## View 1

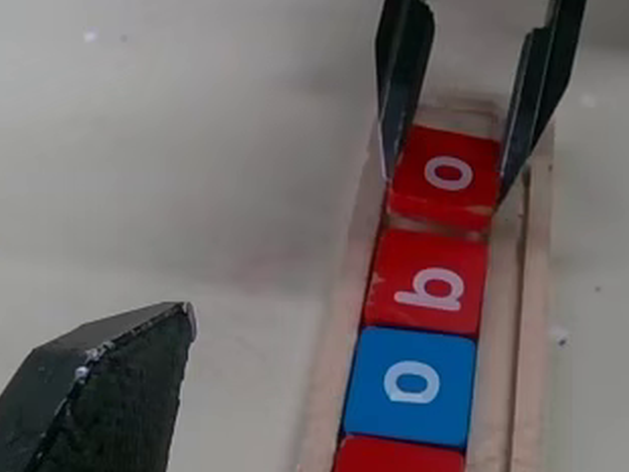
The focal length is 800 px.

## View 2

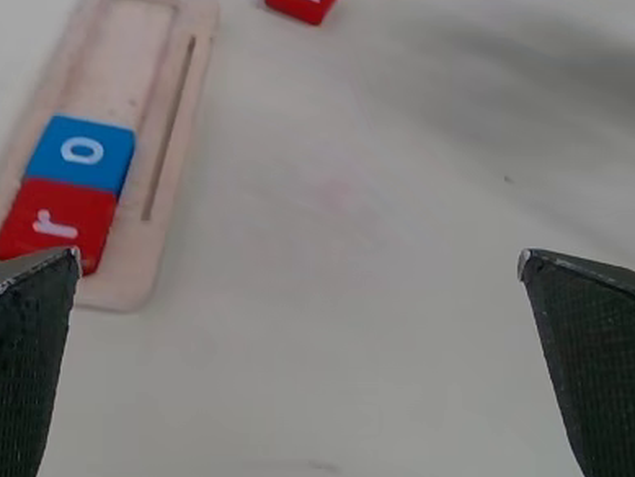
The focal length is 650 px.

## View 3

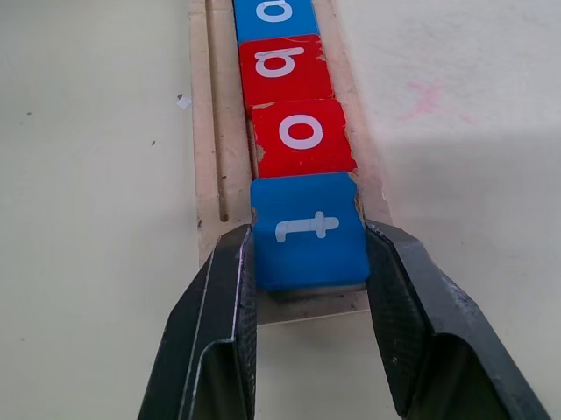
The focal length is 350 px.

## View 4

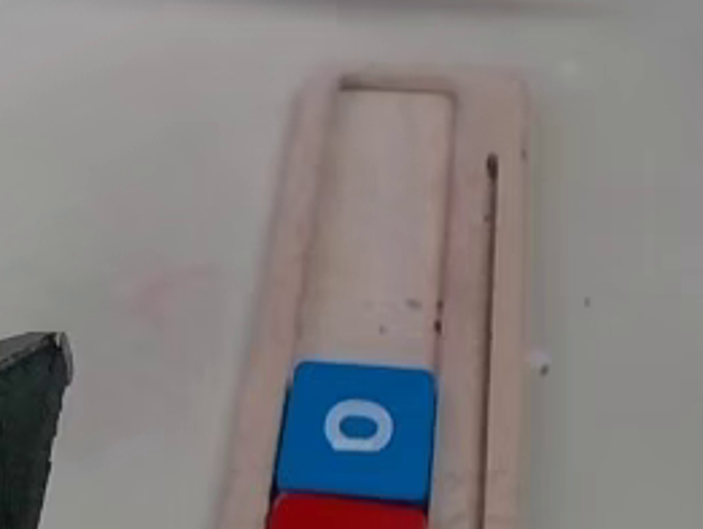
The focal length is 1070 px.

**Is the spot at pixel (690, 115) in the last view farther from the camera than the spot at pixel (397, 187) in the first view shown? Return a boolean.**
True

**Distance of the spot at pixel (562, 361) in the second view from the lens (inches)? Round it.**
Approximately 4 inches

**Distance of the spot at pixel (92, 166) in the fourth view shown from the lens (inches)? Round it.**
Approximately 10 inches

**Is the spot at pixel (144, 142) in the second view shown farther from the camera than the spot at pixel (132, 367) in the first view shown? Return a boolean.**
True

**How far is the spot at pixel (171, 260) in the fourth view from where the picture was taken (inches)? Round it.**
Approximately 10 inches

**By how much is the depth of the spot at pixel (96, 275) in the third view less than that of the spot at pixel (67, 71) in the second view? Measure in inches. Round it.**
5 inches

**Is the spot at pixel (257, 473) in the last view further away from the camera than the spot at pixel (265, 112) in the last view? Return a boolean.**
False

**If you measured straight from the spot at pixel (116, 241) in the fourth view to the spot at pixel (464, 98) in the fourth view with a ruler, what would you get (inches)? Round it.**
Approximately 4 inches

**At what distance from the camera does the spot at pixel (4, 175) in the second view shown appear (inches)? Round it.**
Approximately 8 inches

